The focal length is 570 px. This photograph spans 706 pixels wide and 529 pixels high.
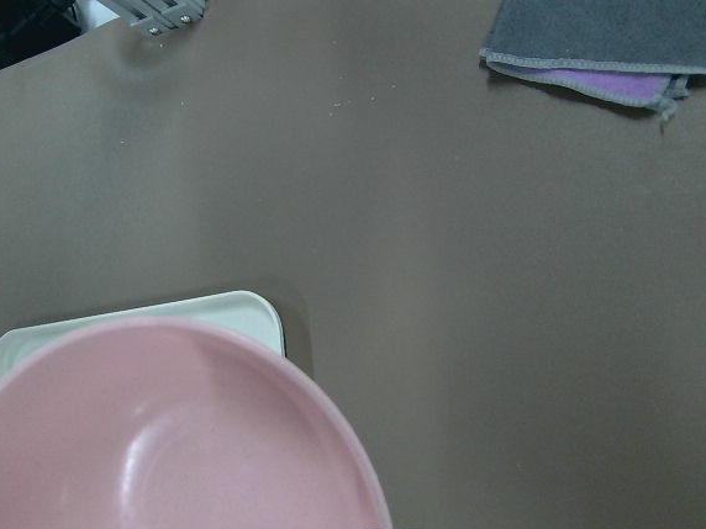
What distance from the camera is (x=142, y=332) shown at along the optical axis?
0.183 m

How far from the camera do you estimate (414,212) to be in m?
0.385

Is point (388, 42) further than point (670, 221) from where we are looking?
Yes

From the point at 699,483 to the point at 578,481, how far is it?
2.35 inches

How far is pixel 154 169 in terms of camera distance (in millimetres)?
480

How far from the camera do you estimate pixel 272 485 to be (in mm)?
190

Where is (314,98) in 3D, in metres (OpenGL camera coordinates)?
(-0.029, 0.125, -0.426)

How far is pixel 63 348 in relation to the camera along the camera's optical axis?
17.9 centimetres

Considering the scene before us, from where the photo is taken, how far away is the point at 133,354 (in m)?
0.187

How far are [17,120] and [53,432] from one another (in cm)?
48.2

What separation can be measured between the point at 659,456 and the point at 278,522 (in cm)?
22.8

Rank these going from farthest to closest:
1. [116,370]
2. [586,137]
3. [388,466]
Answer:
1. [388,466]
2. [586,137]
3. [116,370]

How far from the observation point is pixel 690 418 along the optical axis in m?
0.310

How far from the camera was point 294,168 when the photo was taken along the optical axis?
42.5 centimetres

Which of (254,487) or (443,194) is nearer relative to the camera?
(254,487)

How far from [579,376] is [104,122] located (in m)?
0.441

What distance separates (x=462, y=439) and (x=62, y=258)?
38.2cm

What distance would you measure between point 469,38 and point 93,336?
31.3cm

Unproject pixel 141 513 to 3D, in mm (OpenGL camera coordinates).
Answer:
(-73, -86, -196)

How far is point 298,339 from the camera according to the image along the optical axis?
1.337 feet

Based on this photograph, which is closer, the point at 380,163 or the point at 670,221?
the point at 670,221

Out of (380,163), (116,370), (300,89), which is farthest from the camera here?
(300,89)

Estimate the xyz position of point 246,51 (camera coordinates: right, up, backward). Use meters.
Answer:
(-0.086, 0.172, -0.456)
